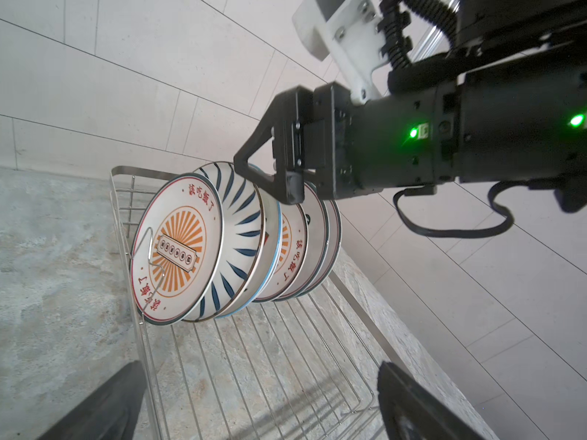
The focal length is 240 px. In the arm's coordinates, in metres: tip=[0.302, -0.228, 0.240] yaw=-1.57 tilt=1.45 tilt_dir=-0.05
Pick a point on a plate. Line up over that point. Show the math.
Plate: at (182, 219)
Where the gripper would land: below the picture
Offset right in the picture ≈ -0.058 m
Offset up in the picture ≈ 0.233 m
Picture right, in the arm's axes = (cos(yaw), sin(yaw)) = (cos(-1.57), sin(-1.57)) = (0.001, -1.000)
Picture up, in the arm's axes = (-sin(yaw), cos(yaw)) = (1.000, 0.001)
Move = offset right × picture right + offset up × picture up = -0.058 × (0.001, -1.000) + 0.233 × (1.000, 0.001) = (0.233, 0.058) m
Target = tip + move = (0.302, -0.228) + (0.233, 0.058) = (0.535, -0.170) m
Length of the move = √(0.233² + 0.058²) = 0.240 m
Lined up to begin with (within 0.02 m)? 0.240 ≥ 0.02, so no
